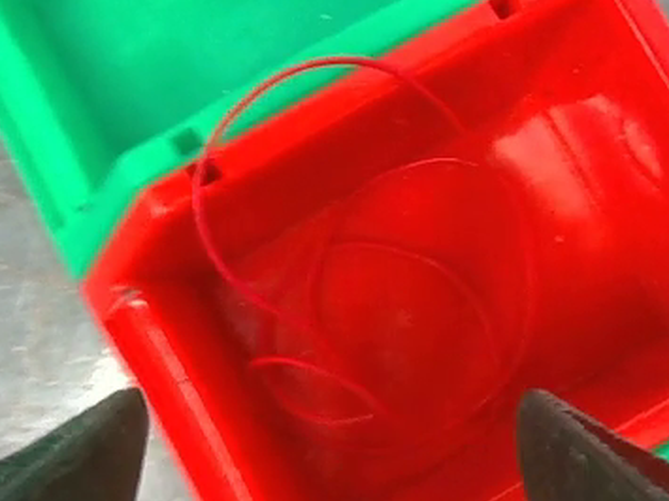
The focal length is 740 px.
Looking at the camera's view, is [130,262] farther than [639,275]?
No

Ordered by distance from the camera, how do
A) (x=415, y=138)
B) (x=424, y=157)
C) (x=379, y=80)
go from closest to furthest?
(x=379, y=80) → (x=415, y=138) → (x=424, y=157)

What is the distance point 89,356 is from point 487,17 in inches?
6.87

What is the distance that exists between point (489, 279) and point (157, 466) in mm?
134

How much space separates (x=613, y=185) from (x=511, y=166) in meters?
0.037

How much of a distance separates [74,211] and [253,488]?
0.100 meters

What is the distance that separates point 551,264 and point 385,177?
0.066 metres

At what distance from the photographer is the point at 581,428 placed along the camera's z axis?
0.116 meters

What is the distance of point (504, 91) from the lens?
0.246 metres

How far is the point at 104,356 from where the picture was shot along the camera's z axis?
263 millimetres

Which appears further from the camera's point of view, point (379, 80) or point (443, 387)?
point (443, 387)

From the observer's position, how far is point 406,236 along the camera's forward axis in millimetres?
263

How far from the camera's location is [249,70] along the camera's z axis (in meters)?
0.276

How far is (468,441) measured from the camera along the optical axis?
0.249m

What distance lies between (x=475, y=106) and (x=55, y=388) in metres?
0.176

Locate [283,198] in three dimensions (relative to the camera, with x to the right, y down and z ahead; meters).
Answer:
(-0.015, -0.015, 0.226)

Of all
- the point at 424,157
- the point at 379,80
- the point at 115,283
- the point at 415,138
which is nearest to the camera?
the point at 379,80

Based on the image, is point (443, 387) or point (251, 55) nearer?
point (443, 387)

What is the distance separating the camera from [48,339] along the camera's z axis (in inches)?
10.40

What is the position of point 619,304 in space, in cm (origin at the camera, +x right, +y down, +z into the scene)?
(10.0, 1.9, 25.6)

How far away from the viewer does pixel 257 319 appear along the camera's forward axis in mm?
259

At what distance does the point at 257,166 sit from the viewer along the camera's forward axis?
191mm

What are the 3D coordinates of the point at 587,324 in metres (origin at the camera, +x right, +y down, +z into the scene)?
(0.089, 0.026, 0.256)
